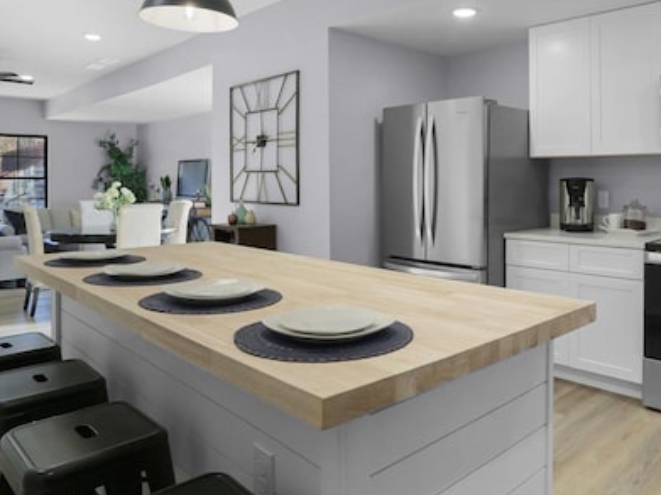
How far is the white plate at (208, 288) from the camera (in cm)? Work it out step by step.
Opposite edges: (165, 294), (263, 286)
Real size ≈ 26.1 cm
Size in pixels = √((263 - 165)² + (294 - 286)²) = 98 px
Focal length ≈ 560 px
Distance = focal length × real size / size in pixels = 560 × 26.1 / 98 = 149.1 cm
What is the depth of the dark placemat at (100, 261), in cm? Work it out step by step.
Opposite edges: (47, 260), (145, 260)
Real size ≈ 36.7 cm
Size in pixels = 145 - 47 = 98 px
Distance = focal length × real size / size in pixels = 560 × 36.7 / 98 = 209.7 cm
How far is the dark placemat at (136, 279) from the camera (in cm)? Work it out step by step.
Opposite edges: (84, 280), (202, 275)
Real size ≈ 37.7 cm
Size in pixels = √((202 - 84)² + (280 - 275)²) = 118 px
Distance = focal length × real size / size in pixels = 560 × 37.7 / 118 = 178.9 cm
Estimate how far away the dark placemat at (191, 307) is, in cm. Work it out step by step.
Opposite edges: (138, 305), (282, 299)
Real size ≈ 37.3 cm
Size in pixels = √((282 - 138)² + (305 - 299)²) = 144 px
Distance = focal length × real size / size in pixels = 560 × 37.3 / 144 = 145.1 cm
